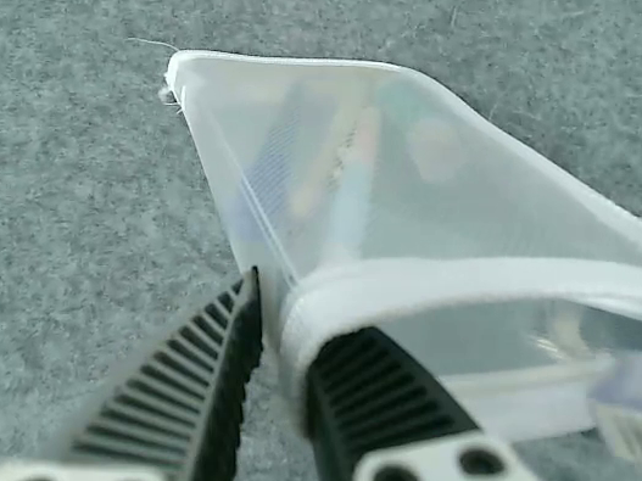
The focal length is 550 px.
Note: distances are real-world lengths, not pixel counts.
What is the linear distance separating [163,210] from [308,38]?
0.114m

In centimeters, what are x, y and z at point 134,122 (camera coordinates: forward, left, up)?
(27.0, 9.2, 5.8)

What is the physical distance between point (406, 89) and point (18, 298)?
21.4 cm

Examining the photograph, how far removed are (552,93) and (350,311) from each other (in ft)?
0.752

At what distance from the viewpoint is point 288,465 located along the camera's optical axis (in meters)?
0.258

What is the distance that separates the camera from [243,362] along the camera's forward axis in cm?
11.1

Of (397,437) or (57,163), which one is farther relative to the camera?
(57,163)

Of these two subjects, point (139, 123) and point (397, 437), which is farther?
point (139, 123)

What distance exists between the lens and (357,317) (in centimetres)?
10.3

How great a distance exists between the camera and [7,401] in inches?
9.92

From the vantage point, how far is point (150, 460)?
78 mm

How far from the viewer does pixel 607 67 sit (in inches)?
11.25

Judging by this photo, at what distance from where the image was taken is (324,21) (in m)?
0.282

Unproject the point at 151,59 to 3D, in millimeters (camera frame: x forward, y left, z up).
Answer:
(274, 85, 91)

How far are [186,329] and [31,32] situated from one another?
23.8 cm

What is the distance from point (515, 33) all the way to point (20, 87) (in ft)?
0.825

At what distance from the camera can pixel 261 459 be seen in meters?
0.257

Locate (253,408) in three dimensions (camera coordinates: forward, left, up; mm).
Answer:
(258, 31, -78)

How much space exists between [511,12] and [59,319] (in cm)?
27.2

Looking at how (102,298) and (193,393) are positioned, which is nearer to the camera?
(193,393)

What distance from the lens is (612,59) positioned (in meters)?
0.287
